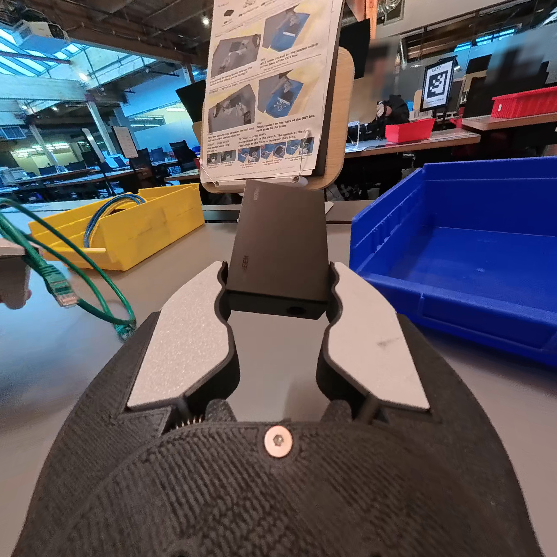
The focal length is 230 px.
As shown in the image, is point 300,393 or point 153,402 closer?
point 153,402

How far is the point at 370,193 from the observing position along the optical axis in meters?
2.156

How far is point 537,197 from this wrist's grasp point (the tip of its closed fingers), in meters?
0.403

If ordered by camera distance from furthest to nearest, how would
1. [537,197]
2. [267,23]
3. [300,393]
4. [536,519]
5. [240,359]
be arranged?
[267,23], [537,197], [240,359], [300,393], [536,519]

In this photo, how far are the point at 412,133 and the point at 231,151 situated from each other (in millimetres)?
1472

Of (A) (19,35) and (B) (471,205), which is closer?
(B) (471,205)

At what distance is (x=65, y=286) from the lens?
18.2 centimetres

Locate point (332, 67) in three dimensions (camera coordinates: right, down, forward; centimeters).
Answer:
(9.3, -36.4, 40.3)

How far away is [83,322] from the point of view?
31.9cm

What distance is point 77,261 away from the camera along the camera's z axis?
449 mm

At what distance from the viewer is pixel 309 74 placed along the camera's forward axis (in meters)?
0.422

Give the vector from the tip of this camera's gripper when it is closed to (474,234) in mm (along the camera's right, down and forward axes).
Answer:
(304, -60, 217)

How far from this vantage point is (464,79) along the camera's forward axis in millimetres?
2362

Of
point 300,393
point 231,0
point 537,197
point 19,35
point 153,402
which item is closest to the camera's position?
point 153,402

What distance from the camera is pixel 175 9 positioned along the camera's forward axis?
472.7cm

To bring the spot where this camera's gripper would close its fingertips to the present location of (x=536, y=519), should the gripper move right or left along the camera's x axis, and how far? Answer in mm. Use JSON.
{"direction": "right", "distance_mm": 125}

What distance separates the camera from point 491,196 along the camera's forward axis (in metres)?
0.344

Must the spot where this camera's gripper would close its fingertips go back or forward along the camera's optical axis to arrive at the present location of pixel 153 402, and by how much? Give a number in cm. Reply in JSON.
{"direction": "back", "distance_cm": 8.4}

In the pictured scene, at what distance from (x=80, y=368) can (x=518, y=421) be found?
373 millimetres

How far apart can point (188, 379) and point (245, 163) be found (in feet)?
1.662

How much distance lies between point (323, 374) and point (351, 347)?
1.2 cm

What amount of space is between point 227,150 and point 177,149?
4335mm

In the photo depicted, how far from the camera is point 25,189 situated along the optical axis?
3.739m

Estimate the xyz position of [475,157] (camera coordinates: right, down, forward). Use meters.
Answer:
(1.172, -0.718, 1.391)

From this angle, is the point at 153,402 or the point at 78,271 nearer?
the point at 153,402

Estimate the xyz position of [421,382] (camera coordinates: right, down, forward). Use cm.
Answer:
(4.0, 2.9, 6.6)

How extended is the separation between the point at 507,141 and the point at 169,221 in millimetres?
1748
